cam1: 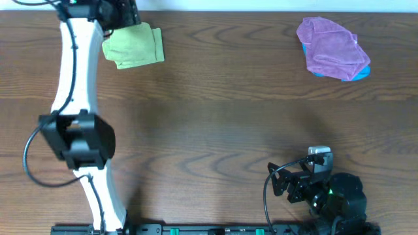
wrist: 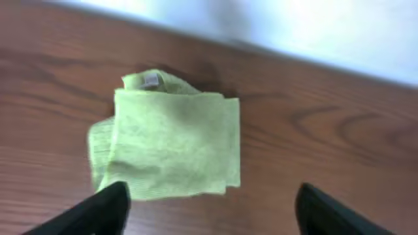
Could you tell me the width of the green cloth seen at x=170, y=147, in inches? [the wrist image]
Approx. 7.9 in
